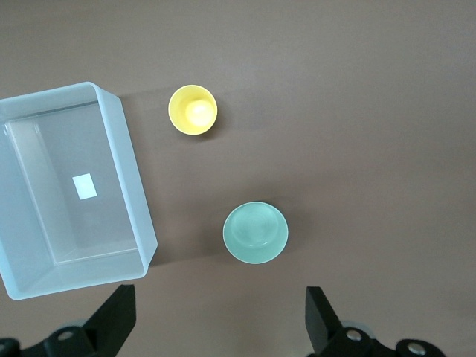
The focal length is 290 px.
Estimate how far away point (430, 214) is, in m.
0.568
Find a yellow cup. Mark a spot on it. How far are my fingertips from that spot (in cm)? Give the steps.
Where the fingertips would meet: at (222, 290), depth ≈ 16.4 cm
Yellow cup: at (192, 104), depth ≈ 52.3 cm
Forward = object depth − fingertip depth = 52.3 − 16.4 = 35.9 cm
Right of the fingertips ≈ -7.7 cm
Down from the fingertips ≈ -20.3 cm
Distance = √(forward² + right² + down²) = √(35.9² + (-7.7)² + (-20.3)²) = 42.0 cm
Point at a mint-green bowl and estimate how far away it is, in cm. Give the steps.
Pixel: (255, 228)
Edge pixels: (223, 232), (288, 232)
Apparent size = 288 − 223 = 65 px
True size ≈ 12.4 cm
Distance = focal length × true size / apparent size = 290 × 12.4 / 65 = 55.3 cm
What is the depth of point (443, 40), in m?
0.509
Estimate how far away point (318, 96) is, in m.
0.527
